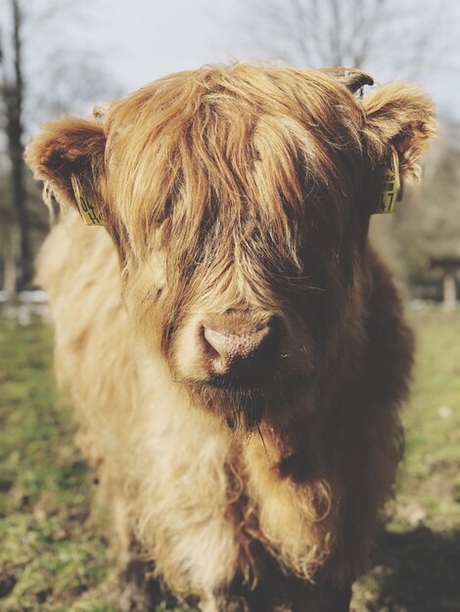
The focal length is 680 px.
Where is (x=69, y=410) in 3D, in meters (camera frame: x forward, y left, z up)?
(5.86, 1.39, -0.90)

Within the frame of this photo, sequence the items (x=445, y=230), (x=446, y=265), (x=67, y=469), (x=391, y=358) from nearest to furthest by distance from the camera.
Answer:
(x=391, y=358), (x=67, y=469), (x=446, y=265), (x=445, y=230)

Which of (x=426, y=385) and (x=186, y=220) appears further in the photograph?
(x=426, y=385)

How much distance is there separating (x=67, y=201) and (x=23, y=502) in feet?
8.64

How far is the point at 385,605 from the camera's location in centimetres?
335

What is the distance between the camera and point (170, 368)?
2.09 m

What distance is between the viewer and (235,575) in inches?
102

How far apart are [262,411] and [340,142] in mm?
883

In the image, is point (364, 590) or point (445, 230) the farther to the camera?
point (445, 230)

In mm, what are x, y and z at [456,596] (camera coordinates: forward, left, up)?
(3410, -1141, -1466)

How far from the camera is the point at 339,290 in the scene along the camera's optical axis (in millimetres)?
2170

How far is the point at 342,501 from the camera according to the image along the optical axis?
2.50 m

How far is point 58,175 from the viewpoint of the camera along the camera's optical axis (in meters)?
2.26

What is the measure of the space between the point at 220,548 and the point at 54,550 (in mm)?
1557

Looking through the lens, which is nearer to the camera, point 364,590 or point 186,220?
point 186,220

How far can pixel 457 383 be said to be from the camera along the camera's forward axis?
300 inches

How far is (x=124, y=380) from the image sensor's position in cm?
307

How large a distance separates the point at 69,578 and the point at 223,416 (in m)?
1.87

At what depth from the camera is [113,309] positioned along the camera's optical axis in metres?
3.29

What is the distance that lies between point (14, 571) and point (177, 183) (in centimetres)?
246

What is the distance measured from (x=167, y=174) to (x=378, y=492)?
1.52 meters

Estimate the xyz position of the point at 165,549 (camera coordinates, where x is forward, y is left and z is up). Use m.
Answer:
(2.74, 0.26, -0.99)

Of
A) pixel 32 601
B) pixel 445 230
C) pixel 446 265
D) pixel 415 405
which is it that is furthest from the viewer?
pixel 445 230
